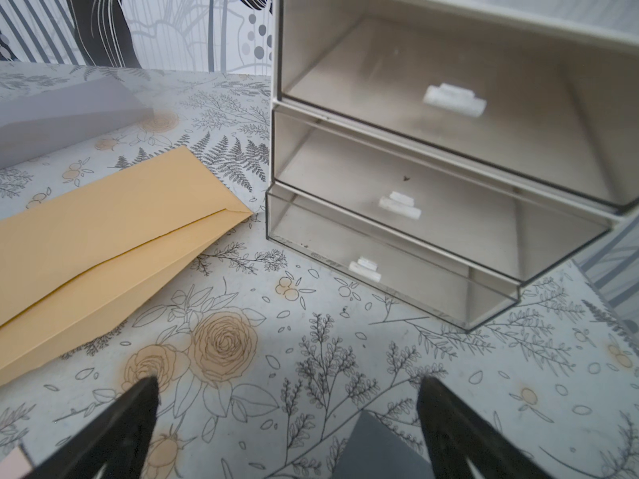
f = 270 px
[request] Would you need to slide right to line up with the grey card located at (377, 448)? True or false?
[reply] True.
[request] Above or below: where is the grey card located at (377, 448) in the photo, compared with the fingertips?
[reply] Below.
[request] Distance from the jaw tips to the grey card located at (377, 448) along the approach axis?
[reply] 0.6 in.
